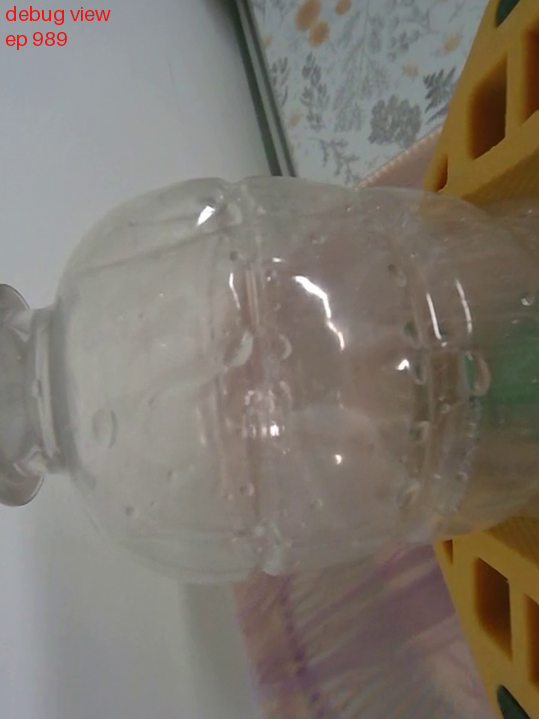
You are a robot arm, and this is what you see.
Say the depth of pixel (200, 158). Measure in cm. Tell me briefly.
About 53.1 cm.
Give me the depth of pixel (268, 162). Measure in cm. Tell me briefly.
65.3 cm from the camera.
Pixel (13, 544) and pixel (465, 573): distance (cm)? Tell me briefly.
About 26.9 cm, straight-line.
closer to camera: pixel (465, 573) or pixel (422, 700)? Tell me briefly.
Pixel (465, 573), it seems.
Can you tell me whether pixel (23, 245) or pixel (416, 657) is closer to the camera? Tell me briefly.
Pixel (416, 657), it seems.
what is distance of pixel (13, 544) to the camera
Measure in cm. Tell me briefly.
26.2 cm, roughly.
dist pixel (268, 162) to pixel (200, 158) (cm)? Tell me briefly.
15.2 cm or so.
